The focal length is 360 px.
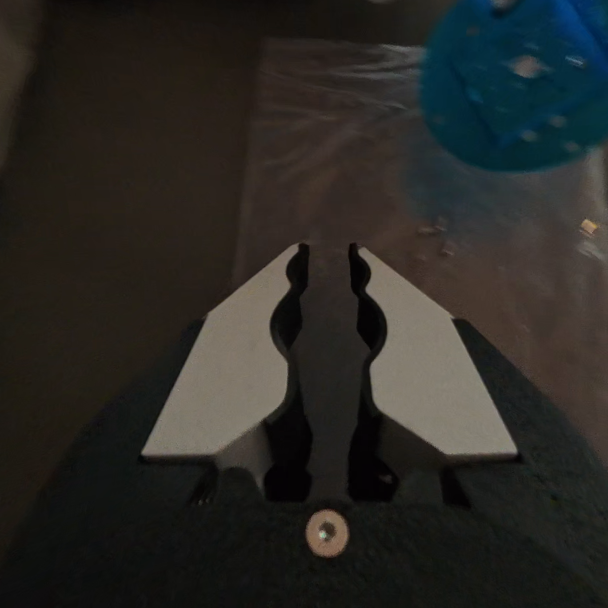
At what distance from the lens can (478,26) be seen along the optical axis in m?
0.13

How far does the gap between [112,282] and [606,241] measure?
0.809 feet

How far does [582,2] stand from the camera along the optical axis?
11.2 cm

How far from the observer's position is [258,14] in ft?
0.70

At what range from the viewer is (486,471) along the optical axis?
60mm

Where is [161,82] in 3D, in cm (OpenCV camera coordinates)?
(-8.5, -13.5, 21.8)

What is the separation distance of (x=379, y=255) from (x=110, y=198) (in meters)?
0.15

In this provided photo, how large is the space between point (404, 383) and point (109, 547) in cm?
5.6

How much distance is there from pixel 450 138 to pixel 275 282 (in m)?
0.10

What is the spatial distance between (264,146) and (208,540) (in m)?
0.19

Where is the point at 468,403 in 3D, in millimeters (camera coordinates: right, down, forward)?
(34, 20, 71)

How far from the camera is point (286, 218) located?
187 mm

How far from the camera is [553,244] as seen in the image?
0.16 meters

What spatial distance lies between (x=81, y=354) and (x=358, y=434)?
145 millimetres

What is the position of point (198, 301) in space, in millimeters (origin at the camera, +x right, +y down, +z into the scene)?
(-53, -3, 188)

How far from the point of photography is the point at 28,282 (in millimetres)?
209

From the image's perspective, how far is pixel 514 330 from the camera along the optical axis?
0.15 m

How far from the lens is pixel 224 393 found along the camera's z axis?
77 millimetres
